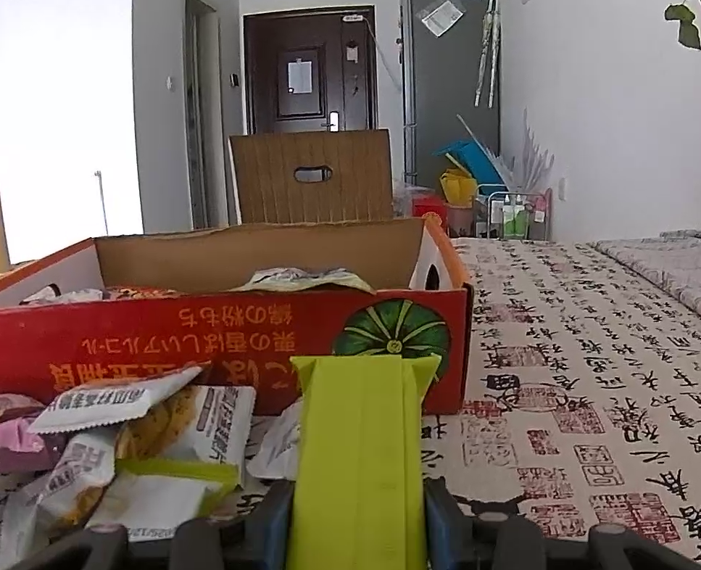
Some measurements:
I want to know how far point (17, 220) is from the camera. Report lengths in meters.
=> Approx. 2.84 meters.
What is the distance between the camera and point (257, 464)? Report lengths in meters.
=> Approx. 0.23 meters.
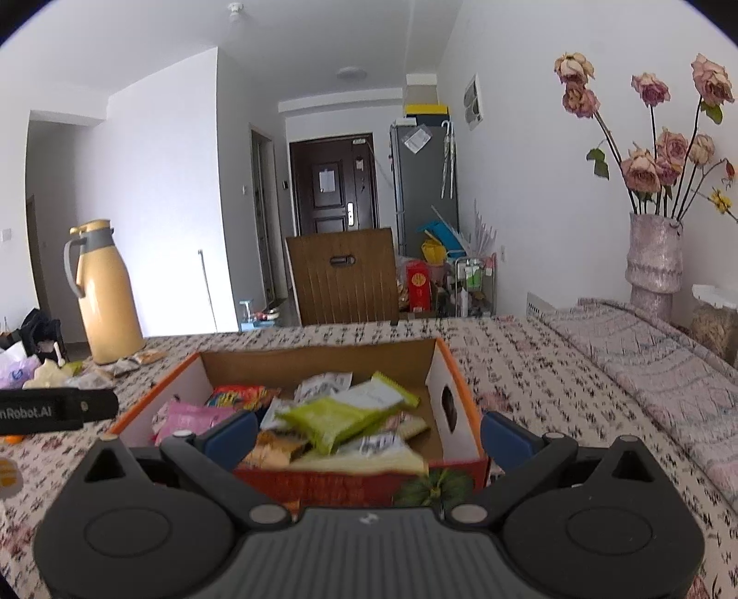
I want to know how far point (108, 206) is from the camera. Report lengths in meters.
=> Approx. 2.45 meters.
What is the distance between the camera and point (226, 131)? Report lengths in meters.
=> Approx. 2.47 meters.
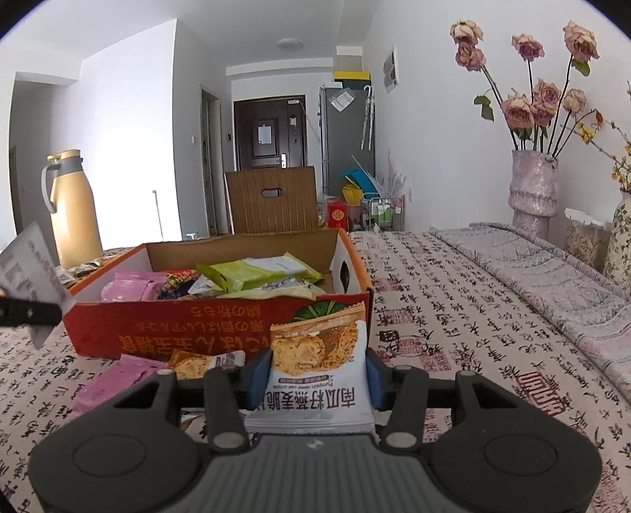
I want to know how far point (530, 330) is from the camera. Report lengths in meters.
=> Approx. 0.28 meters.
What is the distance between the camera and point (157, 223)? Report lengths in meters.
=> Approx. 2.64 meters.
